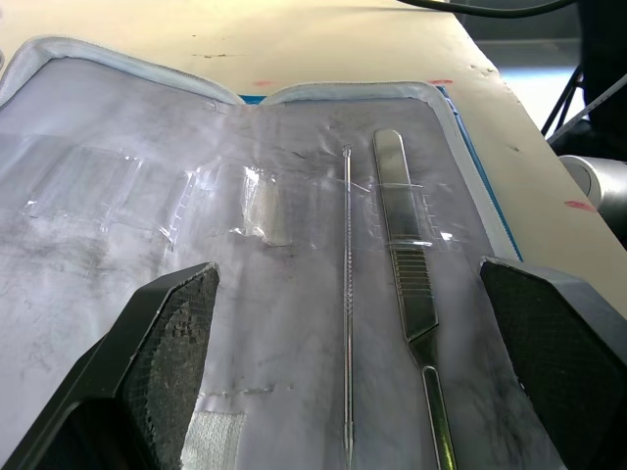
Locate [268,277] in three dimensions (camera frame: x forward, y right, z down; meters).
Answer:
(0.107, -0.012, 0.012)

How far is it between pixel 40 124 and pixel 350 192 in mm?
110

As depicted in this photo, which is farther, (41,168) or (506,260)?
(41,168)

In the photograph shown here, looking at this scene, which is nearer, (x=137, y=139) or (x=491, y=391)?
(x=491, y=391)

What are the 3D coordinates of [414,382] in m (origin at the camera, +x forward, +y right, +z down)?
(0.089, 0.023, 0.034)

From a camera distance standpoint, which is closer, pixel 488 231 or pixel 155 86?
pixel 488 231

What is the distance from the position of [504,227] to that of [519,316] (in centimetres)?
4.7

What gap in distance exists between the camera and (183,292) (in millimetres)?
79

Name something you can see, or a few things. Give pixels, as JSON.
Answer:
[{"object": "thin needle-like probe", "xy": [348, 294]}]

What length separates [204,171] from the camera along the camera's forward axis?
138 millimetres

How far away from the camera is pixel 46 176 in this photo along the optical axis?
4.71 inches

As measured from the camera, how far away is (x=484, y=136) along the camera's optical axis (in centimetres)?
16.7

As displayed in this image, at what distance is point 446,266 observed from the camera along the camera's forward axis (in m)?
0.112

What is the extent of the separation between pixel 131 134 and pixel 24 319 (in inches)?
3.10

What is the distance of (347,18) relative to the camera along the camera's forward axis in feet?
0.897

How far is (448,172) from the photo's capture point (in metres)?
0.142

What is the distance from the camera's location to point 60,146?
0.128m
